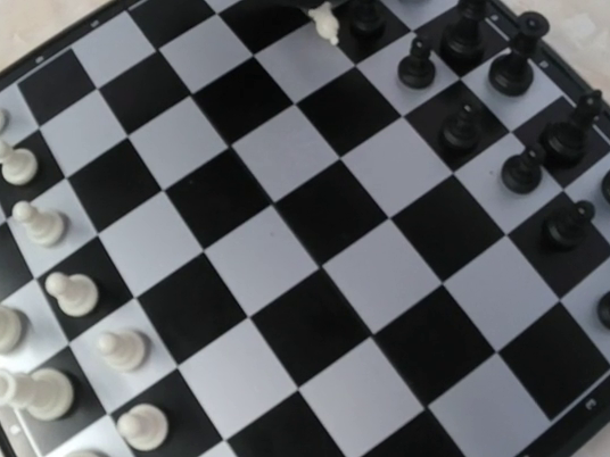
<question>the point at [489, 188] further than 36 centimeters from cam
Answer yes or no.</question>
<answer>no</answer>
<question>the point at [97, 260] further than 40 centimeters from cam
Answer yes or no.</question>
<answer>no</answer>
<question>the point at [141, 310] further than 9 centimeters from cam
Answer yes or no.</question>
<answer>yes</answer>
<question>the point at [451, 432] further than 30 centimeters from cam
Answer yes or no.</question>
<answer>no</answer>
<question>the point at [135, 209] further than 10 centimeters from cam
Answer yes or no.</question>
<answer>yes</answer>
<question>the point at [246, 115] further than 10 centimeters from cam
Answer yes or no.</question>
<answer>yes</answer>
